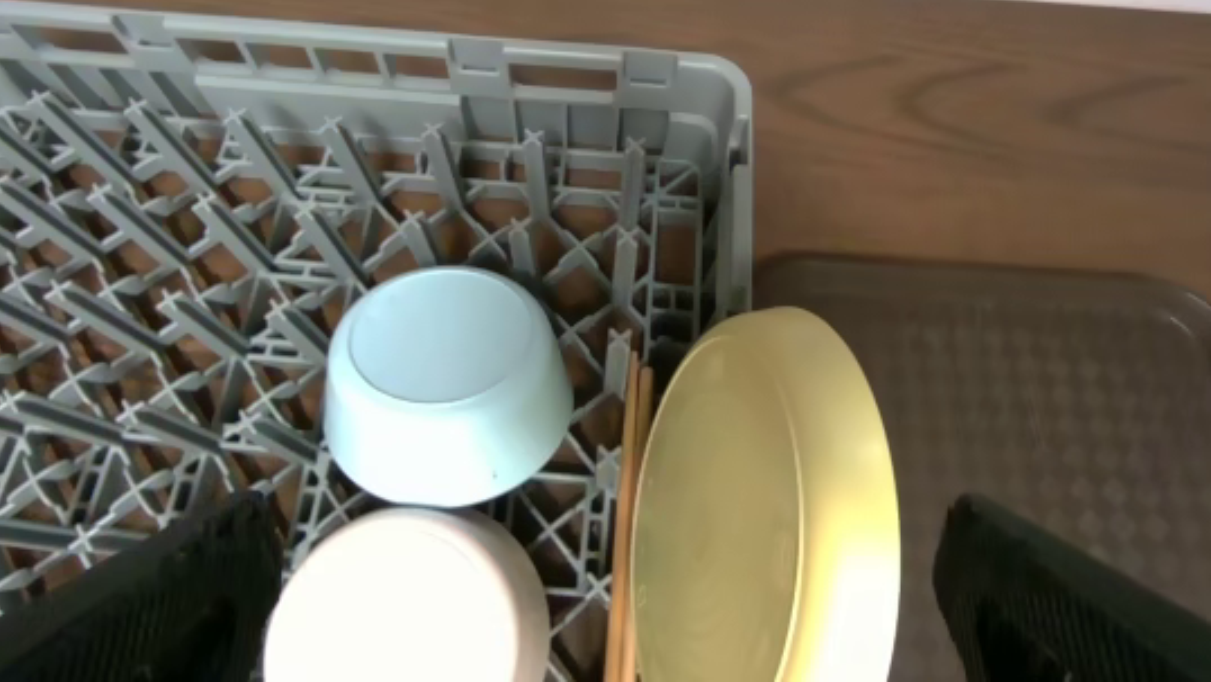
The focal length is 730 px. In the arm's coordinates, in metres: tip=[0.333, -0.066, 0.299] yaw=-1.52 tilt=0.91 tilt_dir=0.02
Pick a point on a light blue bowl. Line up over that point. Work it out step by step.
Light blue bowl: pixel (449, 388)
Where the gripper would land: (574, 604)
Gap right in the image ≈ -0.054 m
Gap up in the image ≈ 0.079 m
Image right, in the arm's axes = (cos(yaw), sin(yaw)) = (cos(-1.52), sin(-1.52)) = (0.051, -0.999)
Image up, in the arm's axes = (-sin(yaw), cos(yaw)) = (0.999, 0.051)
Move = gap right · image right + gap up · image up = -0.054 · (0.051, -0.999) + 0.079 · (0.999, 0.051) = (0.076, 0.058) m
Goal = tip + move = (0.333, -0.066) + (0.076, 0.058) = (0.409, -0.008) m
Distance to move = √(0.076² + 0.058²) = 0.096 m
Lined up before the move (within 0.02 m)? 0.096 ≥ 0.02, so no
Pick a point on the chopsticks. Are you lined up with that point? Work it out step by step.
Chopsticks: pixel (629, 527)
Where the gripper would land: (574, 604)
Gap right in the image ≈ 0.027 m
Gap up in the image ≈ 0.036 m
Image right, in the arm's axes = (cos(yaw), sin(yaw)) = (cos(-1.52), sin(-1.52)) = (0.051, -0.999)
Image up, in the arm's axes = (-sin(yaw), cos(yaw)) = (0.999, 0.051)
Move = gap right · image right + gap up · image up = 0.027 · (0.051, -0.999) + 0.036 · (0.999, 0.051) = (0.037, -0.025) m
Goal = tip + move = (0.333, -0.066) + (0.037, -0.025) = (0.370, -0.091) m
Distance to move = √(0.037² + (-0.025)²) = 0.045 m
Lined up (within 0.02 m)? 0.045 ≥ 0.02, so no
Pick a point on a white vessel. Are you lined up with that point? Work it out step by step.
White vessel: pixel (417, 597)
Where the gripper would land: (574, 604)
Gap right in the image ≈ -0.062 m
Gap up in the image ≈ -0.001 m
Image right, in the arm's axes = (cos(yaw), sin(yaw)) = (cos(-1.52), sin(-1.52)) = (0.051, -0.999)
Image up, in the arm's axes = (-sin(yaw), cos(yaw)) = (0.999, 0.051)
Move = gap right · image right + gap up · image up = -0.062 · (0.051, -0.999) + (-0.001) · (0.999, 0.051) = (-0.004, 0.062) m
Goal = tip + move = (0.333, -0.066) + (-0.004, 0.062) = (0.329, -0.004) m
Distance to move = √((-0.004)² + 0.062²) = 0.062 m
Lined up (within 0.02 m)? 0.062 ≥ 0.02, so no
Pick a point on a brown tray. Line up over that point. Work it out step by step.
Brown tray: pixel (1045, 390)
Where the gripper would land: (574, 604)
Gap right in the image ≈ 0.270 m
Gap up in the image ≈ 0.113 m
Image right, in the arm's axes = (cos(yaw), sin(yaw)) = (cos(-1.52), sin(-1.52)) = (0.051, -0.999)
Image up, in the arm's axes = (-sin(yaw), cos(yaw)) = (0.999, 0.051)
Move = gap right · image right + gap up · image up = 0.270 · (0.051, -0.999) + 0.113 · (0.999, 0.051) = (0.127, -0.264) m
Goal = tip + move = (0.333, -0.066) + (0.127, -0.264) = (0.460, -0.330) m
Distance to move = √(0.127² + (-0.264)²) = 0.293 m
Lined up before the move (within 0.02 m)? 0.293 ≥ 0.02, so no
